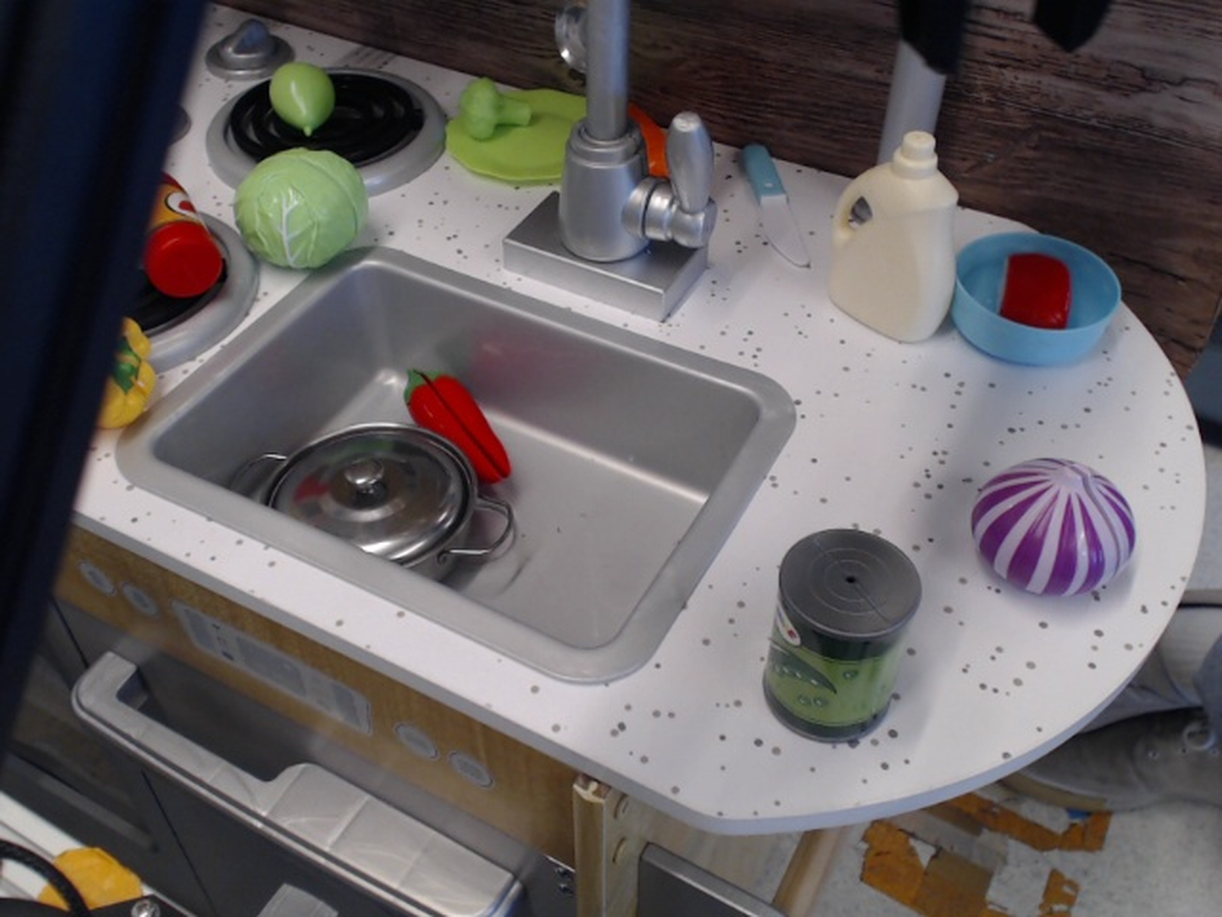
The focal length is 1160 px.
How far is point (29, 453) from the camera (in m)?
0.170
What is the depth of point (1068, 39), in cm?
42.9
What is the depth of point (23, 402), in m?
0.165
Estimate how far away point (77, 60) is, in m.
0.147
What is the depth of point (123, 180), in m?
0.160
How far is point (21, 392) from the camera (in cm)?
16.4
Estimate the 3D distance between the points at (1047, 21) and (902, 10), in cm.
6.2
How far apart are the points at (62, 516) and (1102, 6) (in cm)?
39.2
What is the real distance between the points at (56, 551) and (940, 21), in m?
0.339
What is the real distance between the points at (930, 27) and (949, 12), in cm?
0.8
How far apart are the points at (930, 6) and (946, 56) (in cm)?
2.2
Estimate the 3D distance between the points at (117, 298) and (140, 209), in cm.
1.4
